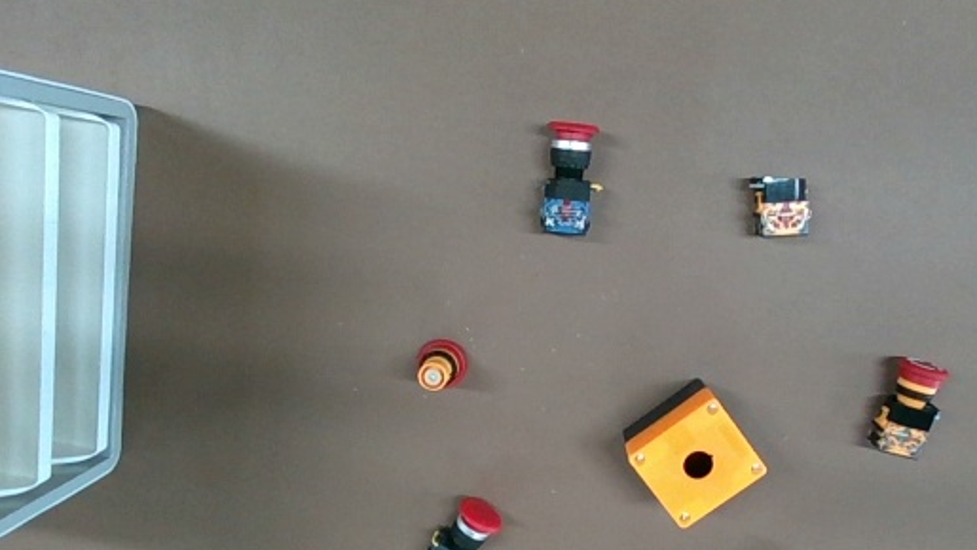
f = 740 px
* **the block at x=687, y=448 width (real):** 7.8cm
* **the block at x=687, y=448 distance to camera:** 53.3cm
